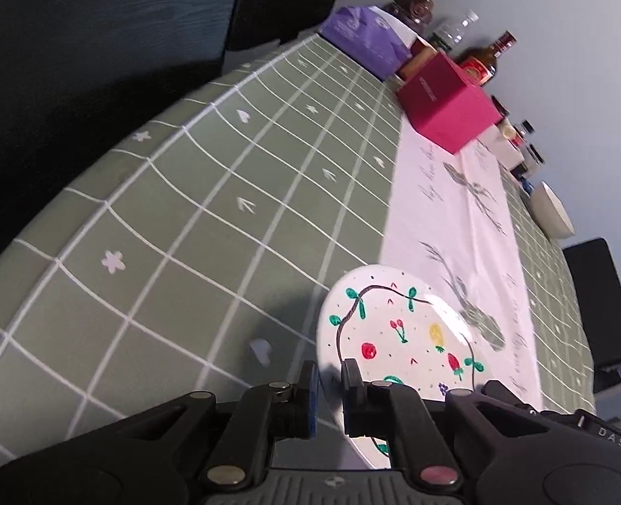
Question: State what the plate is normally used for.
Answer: Serving or holding food.

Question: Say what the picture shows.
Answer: The picture shows a black gripper over a cloth-covered table with a decorated plate close by and boxes, bottles and a bowl toward the far side.

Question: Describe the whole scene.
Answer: A table is covered with a green checked cloth, with a pale printed runner laid along it. A white plate painted with fruit sits near a black gripper, and a pink box, a purple package, several bottles and jars and a pale bowl stand farther back.

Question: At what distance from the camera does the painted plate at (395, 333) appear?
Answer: It's roughly 19.0 cm from the lens.

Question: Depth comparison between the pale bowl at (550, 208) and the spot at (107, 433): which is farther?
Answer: That's the pale bowl at (550, 208).

